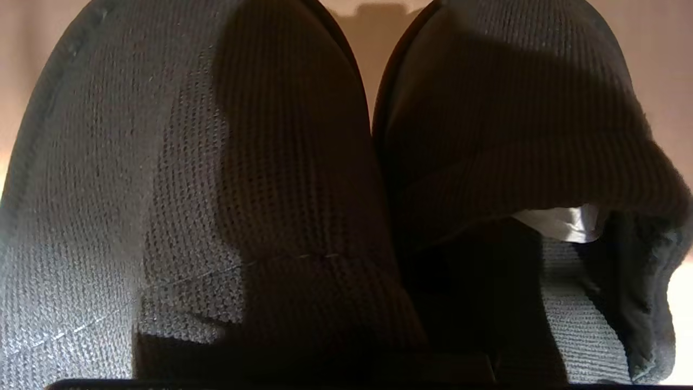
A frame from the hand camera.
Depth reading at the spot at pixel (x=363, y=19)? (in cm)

33.9 centimeters.

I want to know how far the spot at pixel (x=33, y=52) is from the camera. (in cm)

36.6 centimeters.

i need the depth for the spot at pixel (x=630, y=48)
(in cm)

32.9 centimeters.

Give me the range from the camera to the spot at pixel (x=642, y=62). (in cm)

33.1 centimeters.

